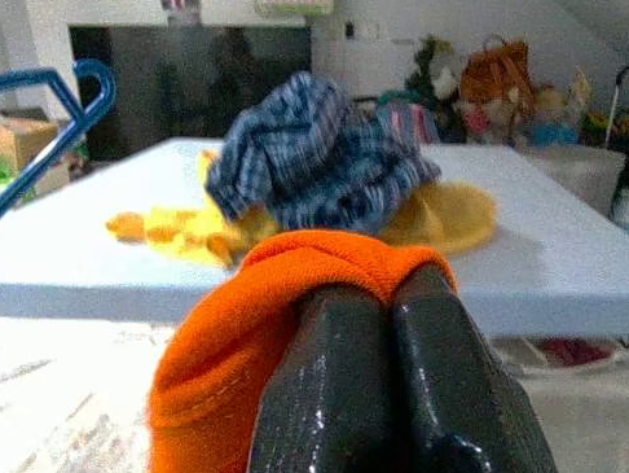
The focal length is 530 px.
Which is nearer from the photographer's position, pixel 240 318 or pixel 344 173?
pixel 240 318

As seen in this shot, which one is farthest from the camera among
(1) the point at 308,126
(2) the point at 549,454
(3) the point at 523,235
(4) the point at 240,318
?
(3) the point at 523,235

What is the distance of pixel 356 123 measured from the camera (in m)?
0.493

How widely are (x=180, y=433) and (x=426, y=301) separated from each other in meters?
0.052

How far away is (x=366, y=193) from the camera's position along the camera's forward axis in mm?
452

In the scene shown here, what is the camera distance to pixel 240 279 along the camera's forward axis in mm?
91

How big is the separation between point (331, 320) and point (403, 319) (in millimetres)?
11

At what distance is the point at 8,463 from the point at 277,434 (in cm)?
147.8

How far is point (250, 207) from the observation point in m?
0.523

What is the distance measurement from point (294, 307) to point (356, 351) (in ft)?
0.072

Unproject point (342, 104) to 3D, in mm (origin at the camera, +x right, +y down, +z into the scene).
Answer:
(25, -121, 489)

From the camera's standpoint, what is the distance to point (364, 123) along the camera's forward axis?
49.3 centimetres

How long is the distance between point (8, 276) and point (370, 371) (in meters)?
0.511

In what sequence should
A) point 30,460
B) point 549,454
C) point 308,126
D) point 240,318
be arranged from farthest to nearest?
point 30,460, point 308,126, point 240,318, point 549,454

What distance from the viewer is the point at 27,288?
478 mm

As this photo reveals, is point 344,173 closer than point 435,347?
No

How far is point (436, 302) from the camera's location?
7.6 centimetres

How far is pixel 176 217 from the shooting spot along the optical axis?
1.979 ft

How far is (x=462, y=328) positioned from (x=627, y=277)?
455 millimetres

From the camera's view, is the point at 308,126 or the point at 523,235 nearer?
the point at 308,126

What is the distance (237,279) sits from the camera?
0.300ft

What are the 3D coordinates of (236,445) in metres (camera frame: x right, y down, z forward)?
(-0.014, 0.038, 0.095)

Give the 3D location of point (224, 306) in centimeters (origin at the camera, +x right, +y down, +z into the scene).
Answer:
(-1.5, 1.2, 8.9)
